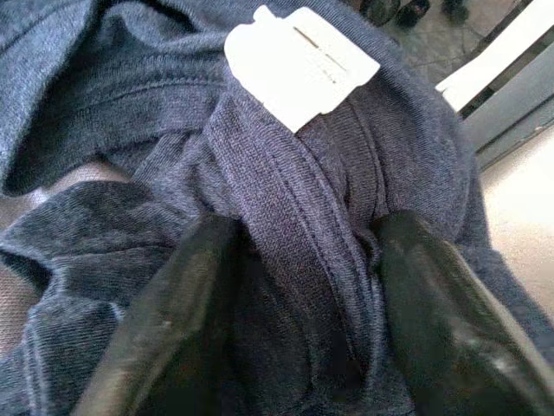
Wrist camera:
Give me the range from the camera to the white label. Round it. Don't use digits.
Nine centimetres.
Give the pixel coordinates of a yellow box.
Not in this picture.
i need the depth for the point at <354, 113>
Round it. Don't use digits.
Nine centimetres.
